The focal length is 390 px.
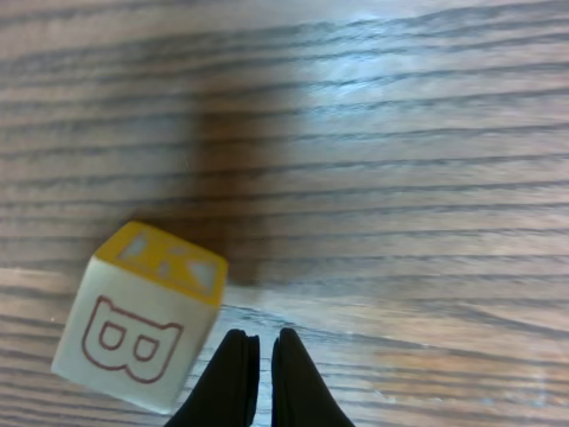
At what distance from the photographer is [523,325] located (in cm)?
12.2

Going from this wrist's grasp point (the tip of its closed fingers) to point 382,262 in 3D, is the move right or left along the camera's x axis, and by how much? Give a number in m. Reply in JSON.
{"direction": "right", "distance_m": 0.037}

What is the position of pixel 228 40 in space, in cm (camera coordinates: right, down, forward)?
(-1.4, -4.3, 9.6)

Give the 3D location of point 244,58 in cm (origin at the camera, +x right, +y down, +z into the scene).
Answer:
(-1.0, -3.9, 9.7)

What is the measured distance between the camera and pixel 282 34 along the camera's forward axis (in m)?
0.097

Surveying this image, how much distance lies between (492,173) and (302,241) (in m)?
0.055

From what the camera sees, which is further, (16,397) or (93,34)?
(16,397)

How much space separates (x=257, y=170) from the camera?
0.342 feet

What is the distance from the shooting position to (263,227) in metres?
0.108

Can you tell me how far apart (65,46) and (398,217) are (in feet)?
0.325

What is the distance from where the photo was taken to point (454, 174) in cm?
10.9

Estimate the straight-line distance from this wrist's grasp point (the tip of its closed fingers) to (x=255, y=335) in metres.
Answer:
0.022

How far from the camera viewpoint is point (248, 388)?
78mm

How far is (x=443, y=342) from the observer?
122mm

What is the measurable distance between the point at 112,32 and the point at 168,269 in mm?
61

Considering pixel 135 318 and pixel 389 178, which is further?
pixel 389 178

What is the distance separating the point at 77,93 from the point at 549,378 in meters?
0.164

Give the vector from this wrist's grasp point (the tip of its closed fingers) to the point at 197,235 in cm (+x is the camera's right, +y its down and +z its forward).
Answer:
(-1.5, -2.8, 1.3)

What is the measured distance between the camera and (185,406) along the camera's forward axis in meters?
0.059

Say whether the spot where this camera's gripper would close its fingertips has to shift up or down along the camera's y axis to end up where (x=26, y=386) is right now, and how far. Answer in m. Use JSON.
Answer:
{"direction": "down", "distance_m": 0.021}

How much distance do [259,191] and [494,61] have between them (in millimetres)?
69

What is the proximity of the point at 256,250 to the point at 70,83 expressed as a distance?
6.7 cm

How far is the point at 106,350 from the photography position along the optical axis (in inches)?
3.15

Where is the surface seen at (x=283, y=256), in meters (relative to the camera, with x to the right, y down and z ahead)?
(0.000, 0.012, 0.111)
